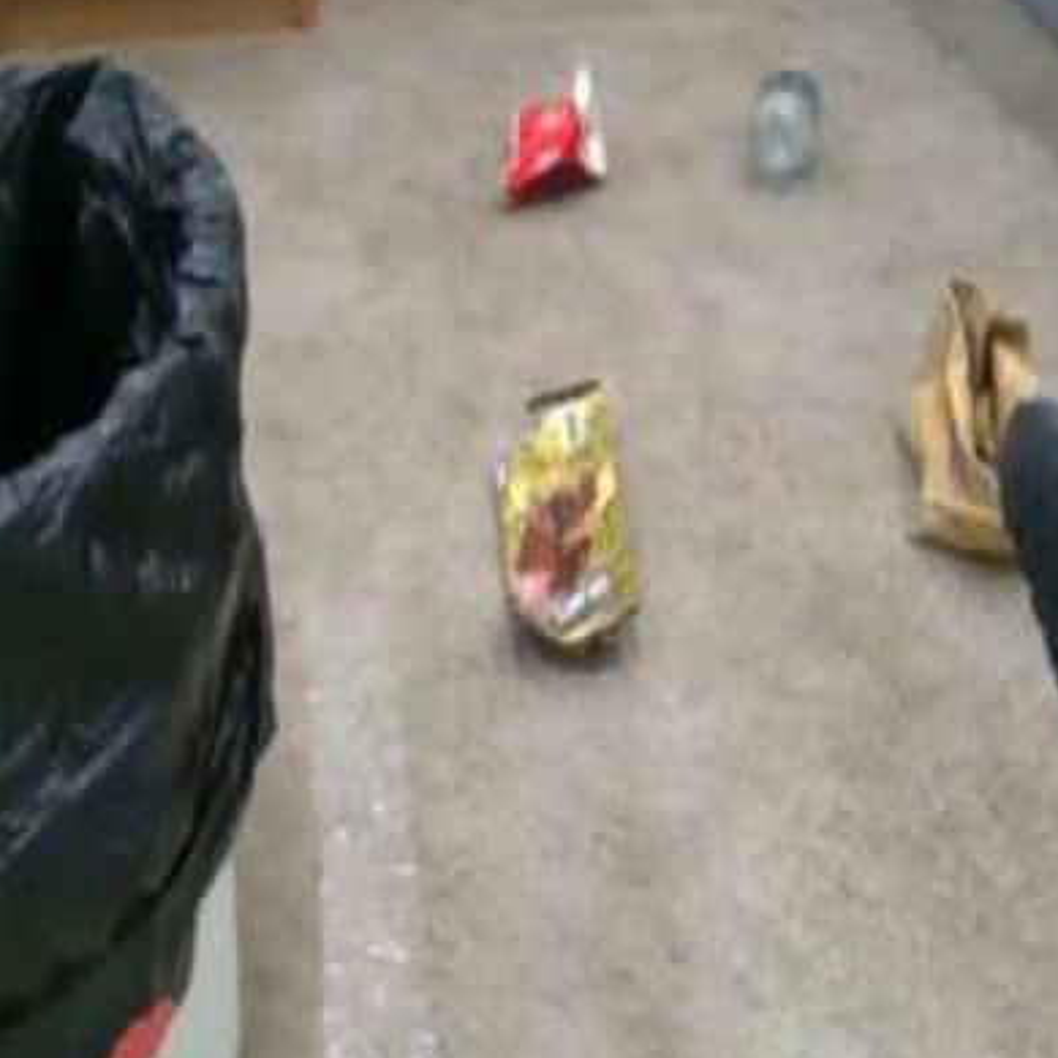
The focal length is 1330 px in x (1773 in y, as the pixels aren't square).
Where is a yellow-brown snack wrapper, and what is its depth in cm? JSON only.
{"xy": [564, 523], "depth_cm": 78.3}
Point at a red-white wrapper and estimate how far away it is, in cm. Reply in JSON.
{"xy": [548, 140], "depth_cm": 115.5}
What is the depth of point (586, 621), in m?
0.716
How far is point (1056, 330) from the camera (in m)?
0.944
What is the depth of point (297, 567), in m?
0.791
